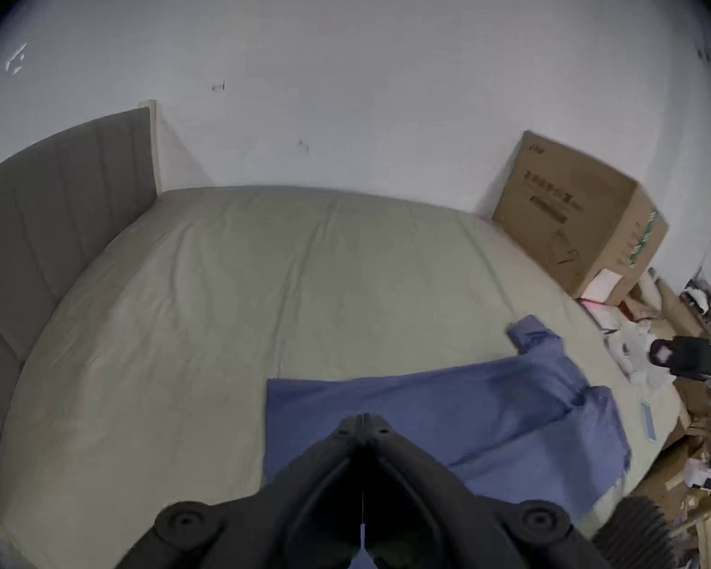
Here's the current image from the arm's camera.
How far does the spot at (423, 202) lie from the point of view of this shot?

Roughly 1077 mm

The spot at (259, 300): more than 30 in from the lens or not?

No

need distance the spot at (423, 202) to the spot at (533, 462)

Roughly 1029 mm

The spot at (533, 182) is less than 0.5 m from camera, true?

No

